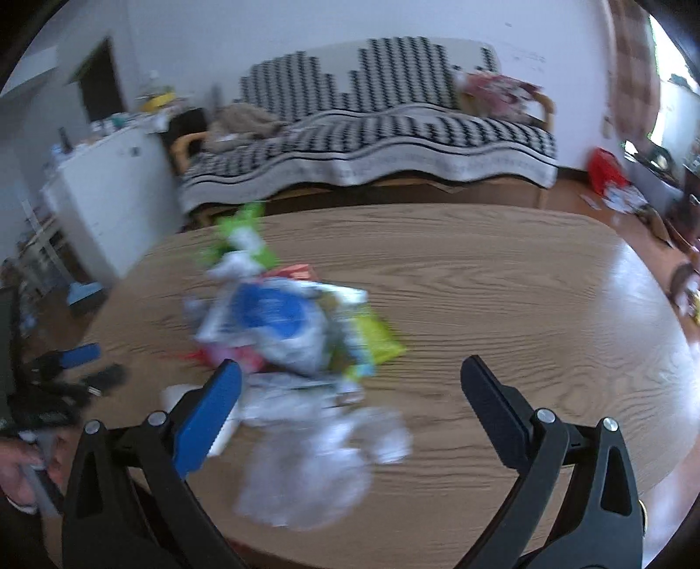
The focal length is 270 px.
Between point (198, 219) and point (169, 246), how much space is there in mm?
703

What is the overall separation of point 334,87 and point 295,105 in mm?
227

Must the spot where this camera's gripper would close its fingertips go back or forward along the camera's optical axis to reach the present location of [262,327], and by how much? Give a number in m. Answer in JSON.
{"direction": "forward", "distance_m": 0.090}

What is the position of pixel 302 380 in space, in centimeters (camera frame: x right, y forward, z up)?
(-4.6, 23.7, -8.6)

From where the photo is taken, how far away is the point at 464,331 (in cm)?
27.4

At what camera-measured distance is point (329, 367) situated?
23.8cm

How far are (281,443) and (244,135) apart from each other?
4.232 feet

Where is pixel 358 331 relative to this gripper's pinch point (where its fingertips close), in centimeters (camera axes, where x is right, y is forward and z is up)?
(0.6, 11.9, -0.4)

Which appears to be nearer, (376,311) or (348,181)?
(376,311)

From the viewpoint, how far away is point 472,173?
85.4 cm

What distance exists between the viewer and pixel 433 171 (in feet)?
2.863

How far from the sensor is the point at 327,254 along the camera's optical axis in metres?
0.408

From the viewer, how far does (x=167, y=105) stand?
42.38 inches

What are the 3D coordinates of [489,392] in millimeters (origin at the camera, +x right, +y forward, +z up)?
(49, 81, -37)

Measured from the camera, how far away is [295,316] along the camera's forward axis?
0.756 ft

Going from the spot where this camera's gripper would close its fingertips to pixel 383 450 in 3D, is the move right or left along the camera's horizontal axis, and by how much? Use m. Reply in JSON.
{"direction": "right", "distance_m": 0.027}

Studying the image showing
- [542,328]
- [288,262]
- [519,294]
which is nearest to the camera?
[542,328]

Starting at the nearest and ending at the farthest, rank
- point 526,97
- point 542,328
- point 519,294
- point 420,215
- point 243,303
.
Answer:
point 243,303 → point 542,328 → point 519,294 → point 420,215 → point 526,97

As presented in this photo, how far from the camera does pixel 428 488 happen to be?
0.169 m

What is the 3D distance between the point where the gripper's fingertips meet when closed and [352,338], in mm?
108

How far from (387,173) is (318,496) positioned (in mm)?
948

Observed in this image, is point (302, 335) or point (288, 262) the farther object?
point (288, 262)

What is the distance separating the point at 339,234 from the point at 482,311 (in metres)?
0.260

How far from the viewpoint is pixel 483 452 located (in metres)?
0.180

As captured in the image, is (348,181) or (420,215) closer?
(420,215)

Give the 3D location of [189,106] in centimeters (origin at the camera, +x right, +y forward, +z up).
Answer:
(-106.8, 122.2, 120.1)

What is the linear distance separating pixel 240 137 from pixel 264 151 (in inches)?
11.08
